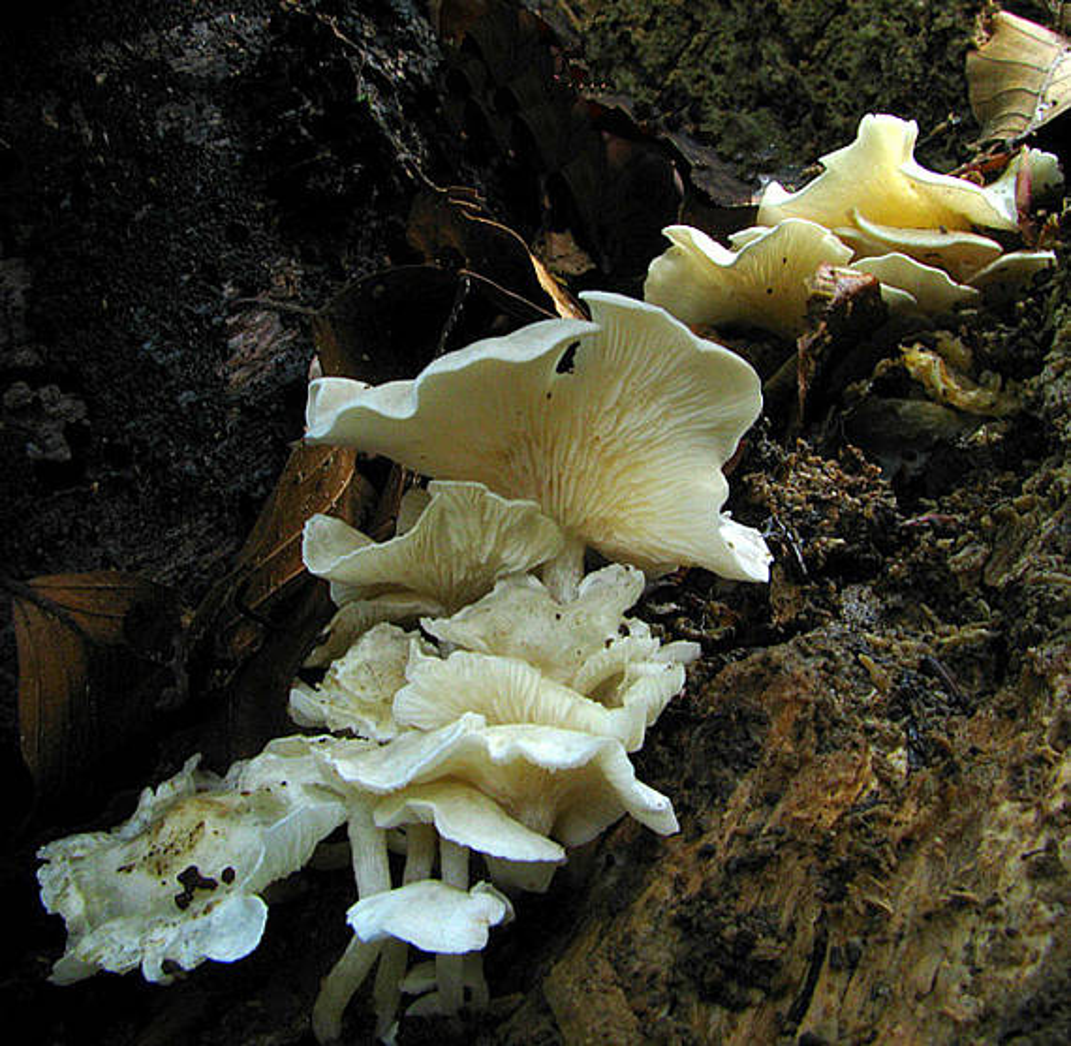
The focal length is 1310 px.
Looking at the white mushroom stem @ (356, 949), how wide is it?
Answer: Around 8 mm.
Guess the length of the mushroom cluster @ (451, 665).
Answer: Around 133 mm.
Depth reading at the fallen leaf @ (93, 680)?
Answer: Around 234 mm.
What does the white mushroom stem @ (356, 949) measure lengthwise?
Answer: Around 37 mm.
